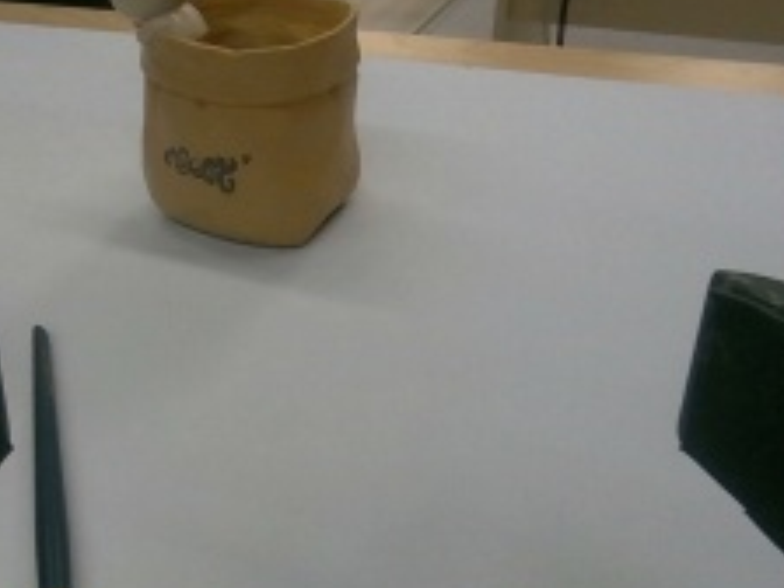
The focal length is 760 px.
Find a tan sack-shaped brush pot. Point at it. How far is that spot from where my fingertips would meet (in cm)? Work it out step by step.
Where the fingertips would meet: at (349, 373), depth ≈ 11.2 cm
Tan sack-shaped brush pot: at (250, 89), depth ≈ 25.0 cm
Ahead = object depth - fingertip depth = 25.0 - 11.2 = 13.8 cm
Right of the fingertips ≈ -2.2 cm
Down from the fingertips ≈ -8.5 cm
Straight-line distance = √(ahead² + right² + down²) = √(13.8² + (-2.2)² + (-8.5)²) = 16.4 cm
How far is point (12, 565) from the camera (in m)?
0.19
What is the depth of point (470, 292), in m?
0.26
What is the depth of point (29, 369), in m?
0.25
